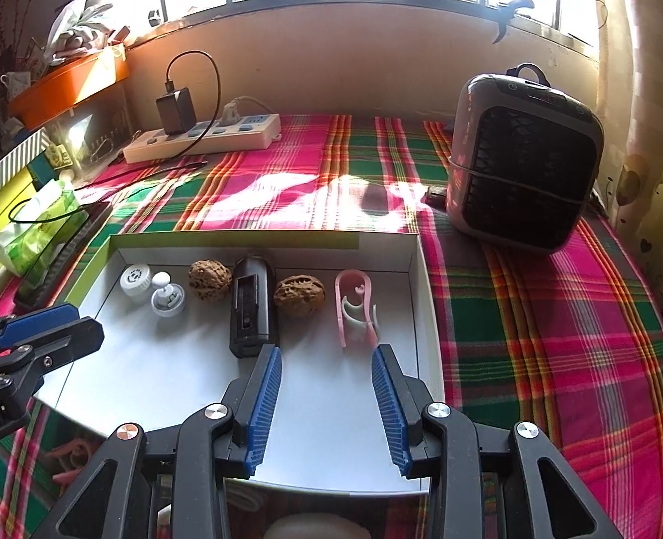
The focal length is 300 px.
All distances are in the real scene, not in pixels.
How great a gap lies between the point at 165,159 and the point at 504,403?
18.83 inches

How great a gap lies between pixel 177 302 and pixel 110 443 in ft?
0.449

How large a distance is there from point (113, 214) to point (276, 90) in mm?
333

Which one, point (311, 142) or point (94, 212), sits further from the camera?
point (311, 142)

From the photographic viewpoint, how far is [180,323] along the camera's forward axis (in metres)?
0.184

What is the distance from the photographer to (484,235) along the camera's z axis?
218 millimetres

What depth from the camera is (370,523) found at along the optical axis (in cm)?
10.5

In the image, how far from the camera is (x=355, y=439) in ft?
0.441

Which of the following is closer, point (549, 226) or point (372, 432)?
point (372, 432)

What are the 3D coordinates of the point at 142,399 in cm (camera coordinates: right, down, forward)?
(-11.3, 7.8, 14.5)

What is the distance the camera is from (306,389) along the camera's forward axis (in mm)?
154

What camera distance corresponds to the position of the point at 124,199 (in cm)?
30.9

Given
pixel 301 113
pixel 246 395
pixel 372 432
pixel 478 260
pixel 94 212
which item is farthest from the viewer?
pixel 301 113

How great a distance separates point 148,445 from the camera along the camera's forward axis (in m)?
0.063

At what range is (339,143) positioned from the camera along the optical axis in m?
0.367

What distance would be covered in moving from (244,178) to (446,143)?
0.271 meters

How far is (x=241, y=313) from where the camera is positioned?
165mm

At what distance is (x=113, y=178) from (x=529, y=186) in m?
0.513

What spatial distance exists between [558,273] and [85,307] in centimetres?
38.0

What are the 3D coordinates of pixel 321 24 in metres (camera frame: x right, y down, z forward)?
(-0.013, -0.384, 0.363)

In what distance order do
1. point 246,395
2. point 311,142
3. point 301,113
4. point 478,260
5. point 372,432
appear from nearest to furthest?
1. point 246,395
2. point 372,432
3. point 478,260
4. point 311,142
5. point 301,113

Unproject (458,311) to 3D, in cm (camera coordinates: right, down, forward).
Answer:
(8.4, 2.7, 18.7)

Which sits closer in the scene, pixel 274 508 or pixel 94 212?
pixel 274 508
